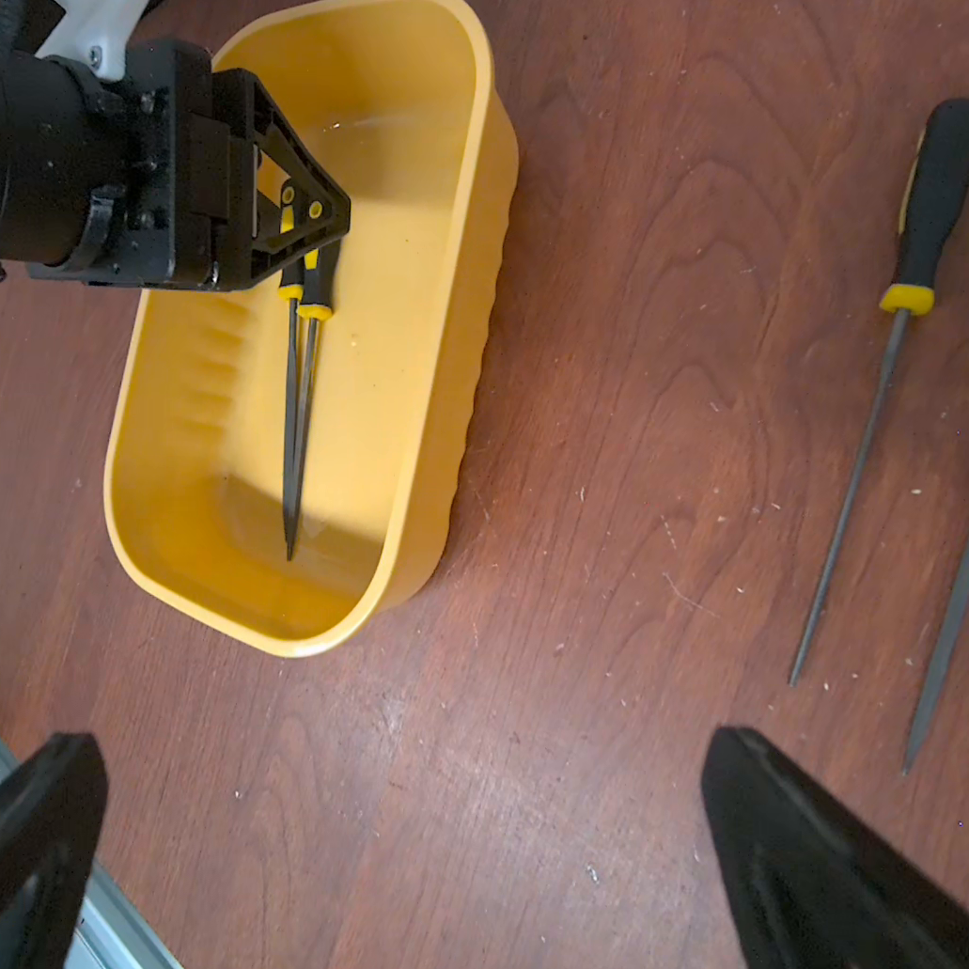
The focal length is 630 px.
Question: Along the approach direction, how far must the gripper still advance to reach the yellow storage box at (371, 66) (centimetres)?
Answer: 26.0 cm

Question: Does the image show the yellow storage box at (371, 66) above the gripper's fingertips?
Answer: yes

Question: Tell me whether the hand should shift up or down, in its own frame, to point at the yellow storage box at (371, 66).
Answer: up

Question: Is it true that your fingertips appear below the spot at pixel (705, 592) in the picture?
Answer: yes

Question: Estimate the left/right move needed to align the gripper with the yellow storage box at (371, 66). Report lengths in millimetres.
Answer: left: 19 mm

